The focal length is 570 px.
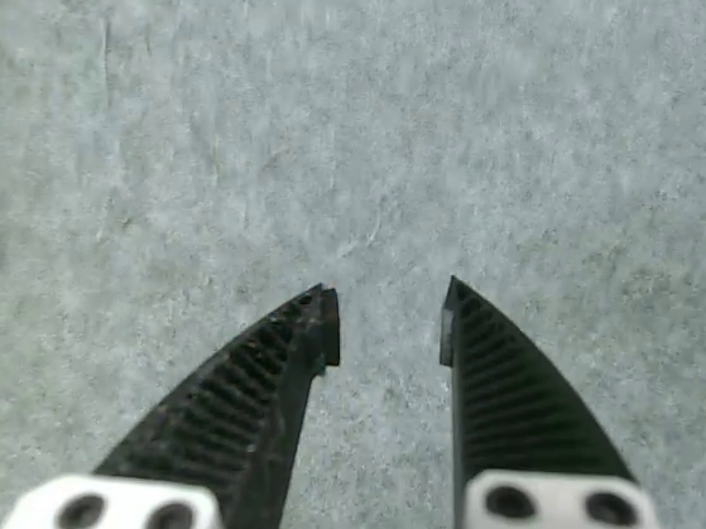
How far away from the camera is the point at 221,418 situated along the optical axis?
0.095 metres

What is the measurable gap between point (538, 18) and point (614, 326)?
14.6 centimetres

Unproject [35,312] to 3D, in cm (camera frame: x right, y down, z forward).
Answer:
(-14.0, 2.1, 25.5)

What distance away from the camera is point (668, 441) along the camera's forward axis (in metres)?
0.286

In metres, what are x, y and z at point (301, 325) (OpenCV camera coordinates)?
(-0.011, 0.013, 0.122)

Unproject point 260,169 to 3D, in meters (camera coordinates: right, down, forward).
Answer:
(-0.041, -0.042, 0.252)

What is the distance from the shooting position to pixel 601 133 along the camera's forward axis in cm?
26.0

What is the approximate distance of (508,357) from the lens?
0.352ft

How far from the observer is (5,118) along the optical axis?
241 mm

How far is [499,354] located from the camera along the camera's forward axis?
0.109 meters

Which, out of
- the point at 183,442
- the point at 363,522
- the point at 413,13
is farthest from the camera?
the point at 363,522

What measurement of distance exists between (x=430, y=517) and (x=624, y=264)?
152 millimetres

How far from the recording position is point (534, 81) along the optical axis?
254mm

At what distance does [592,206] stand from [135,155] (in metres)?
0.207

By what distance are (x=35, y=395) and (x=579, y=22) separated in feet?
0.967

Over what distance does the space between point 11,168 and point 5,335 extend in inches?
2.90

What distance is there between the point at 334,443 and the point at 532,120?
175 mm

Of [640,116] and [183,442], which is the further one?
[640,116]

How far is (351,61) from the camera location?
247 millimetres

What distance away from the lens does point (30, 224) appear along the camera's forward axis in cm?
24.9

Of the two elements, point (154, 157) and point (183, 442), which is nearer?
point (183, 442)

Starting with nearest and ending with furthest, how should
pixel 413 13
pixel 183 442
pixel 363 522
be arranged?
pixel 183 442
pixel 413 13
pixel 363 522

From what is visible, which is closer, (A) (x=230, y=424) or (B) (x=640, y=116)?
(A) (x=230, y=424)
